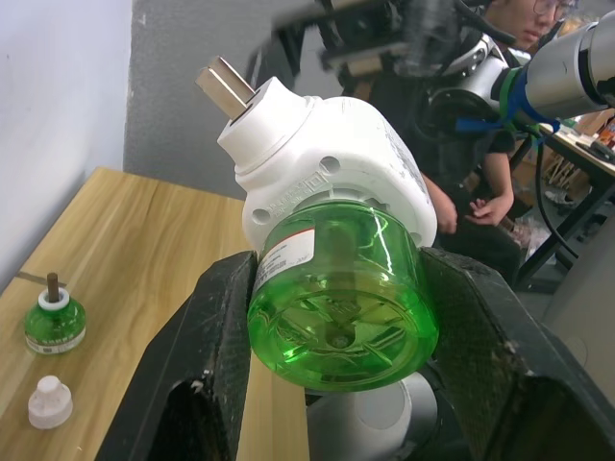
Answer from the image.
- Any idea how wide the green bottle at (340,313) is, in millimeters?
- 39 millimeters
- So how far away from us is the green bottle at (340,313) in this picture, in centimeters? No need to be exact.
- 8 centimeters
